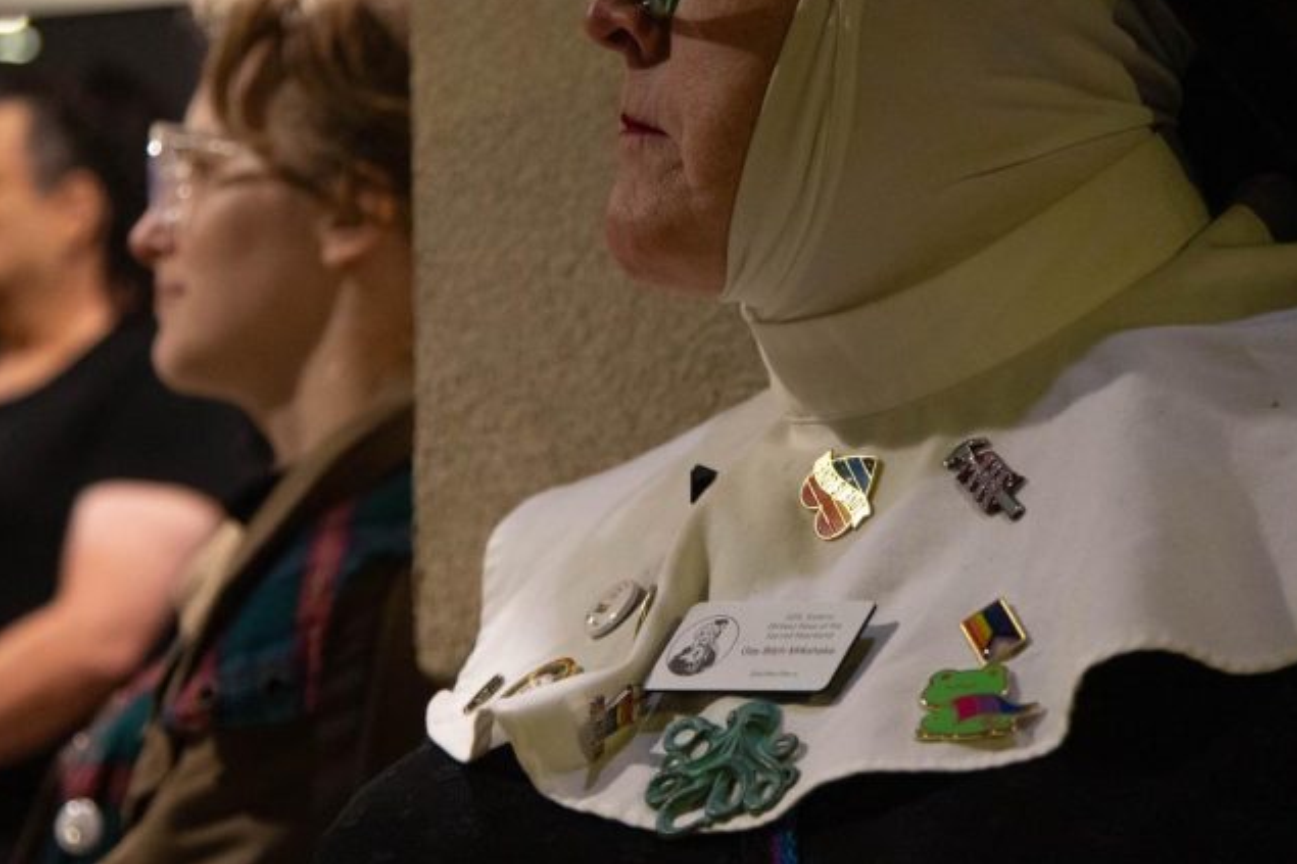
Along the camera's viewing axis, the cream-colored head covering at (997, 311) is 1.29 meters out.
